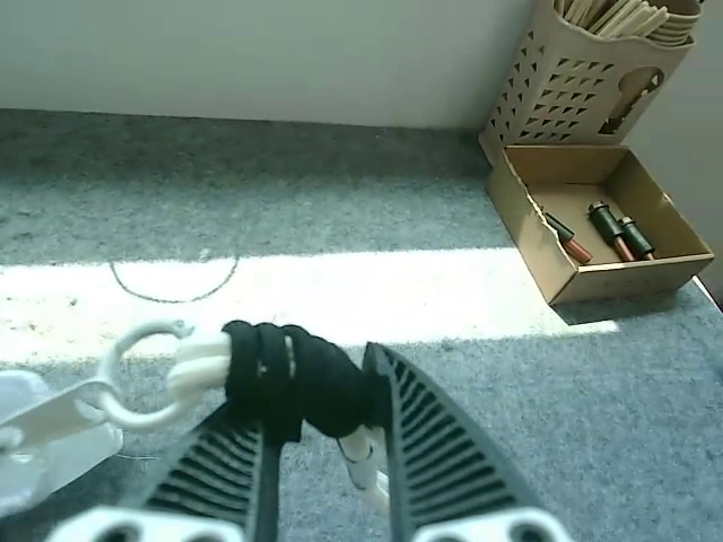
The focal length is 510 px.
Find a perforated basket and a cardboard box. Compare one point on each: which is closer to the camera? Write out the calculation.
Perforated basket: at (578, 87), depth: about 47.8 cm
Cardboard box: at (536, 177), depth: about 53.5 cm
Comparison: 47.8 < 53.5
Closer to the camera: perforated basket
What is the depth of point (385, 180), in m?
0.49
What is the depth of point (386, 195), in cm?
47.4
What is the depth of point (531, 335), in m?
0.40
